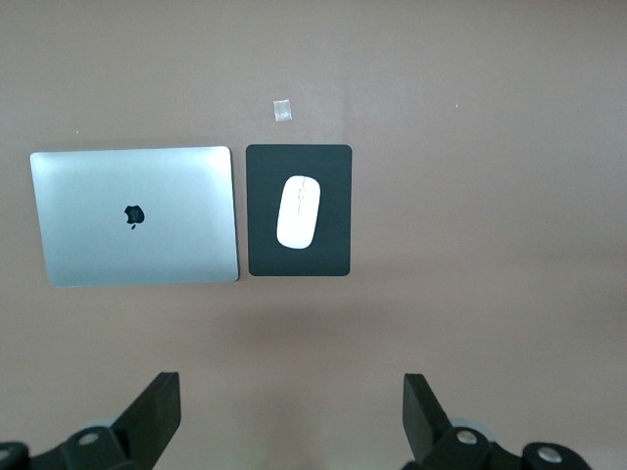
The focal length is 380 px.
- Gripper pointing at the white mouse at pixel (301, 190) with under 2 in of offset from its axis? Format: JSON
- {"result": false}
